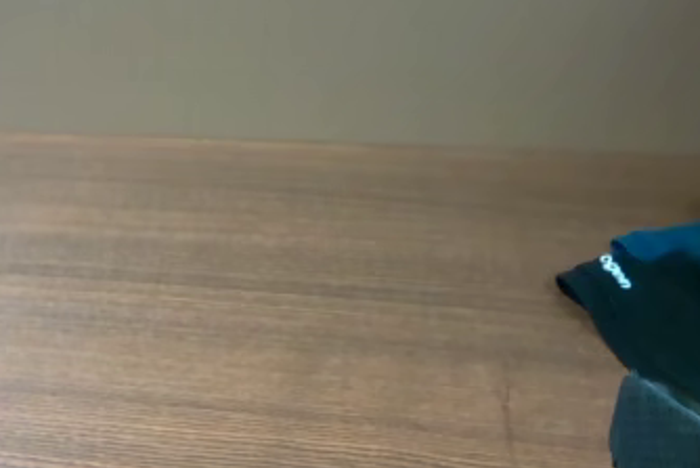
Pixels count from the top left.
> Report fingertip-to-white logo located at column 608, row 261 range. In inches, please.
15.1
